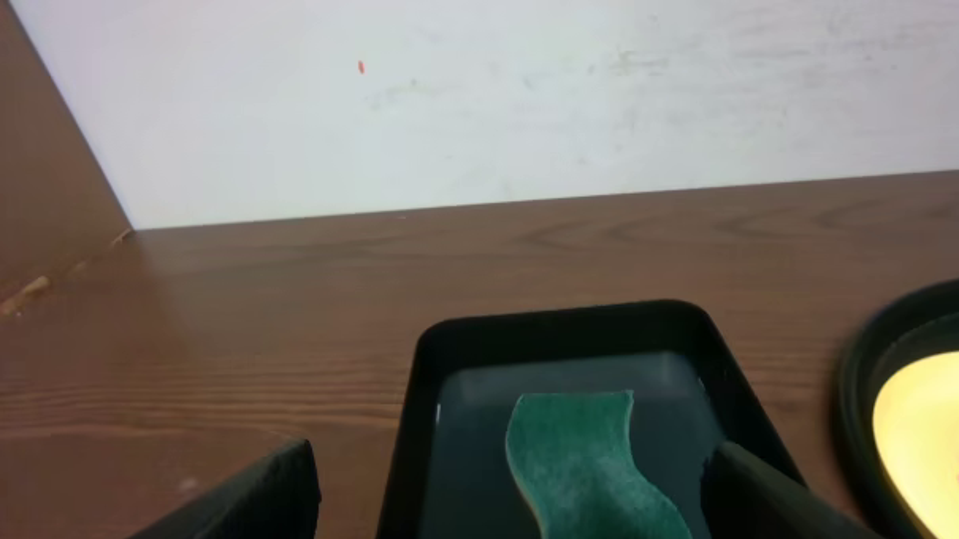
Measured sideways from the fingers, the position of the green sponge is 4.4 centimeters right.
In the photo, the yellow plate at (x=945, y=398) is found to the right of the gripper.
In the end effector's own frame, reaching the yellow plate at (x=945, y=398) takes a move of 24.3 centimeters right, 10.9 centimeters down and 15.7 centimeters forward.
